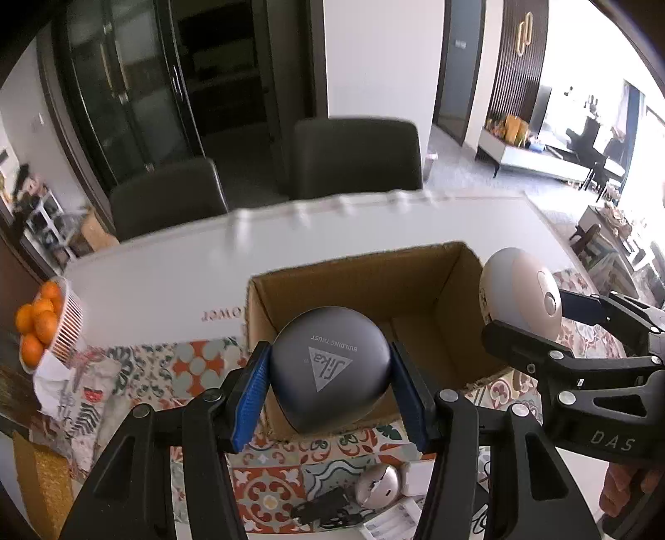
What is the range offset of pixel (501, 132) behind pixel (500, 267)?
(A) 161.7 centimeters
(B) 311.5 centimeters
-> (A)
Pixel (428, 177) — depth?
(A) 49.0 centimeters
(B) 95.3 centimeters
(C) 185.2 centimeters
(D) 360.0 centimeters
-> (C)
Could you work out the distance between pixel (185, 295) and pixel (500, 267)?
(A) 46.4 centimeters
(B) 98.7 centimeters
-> (A)
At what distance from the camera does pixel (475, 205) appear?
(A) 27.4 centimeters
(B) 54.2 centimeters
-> (B)
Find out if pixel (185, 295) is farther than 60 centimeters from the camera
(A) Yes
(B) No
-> (B)
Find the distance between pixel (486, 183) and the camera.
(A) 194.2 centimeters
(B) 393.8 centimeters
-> (A)
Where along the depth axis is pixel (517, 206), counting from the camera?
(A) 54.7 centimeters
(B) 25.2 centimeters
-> (A)
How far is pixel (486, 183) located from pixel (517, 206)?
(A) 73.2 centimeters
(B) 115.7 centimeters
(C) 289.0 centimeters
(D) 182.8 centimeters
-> (D)
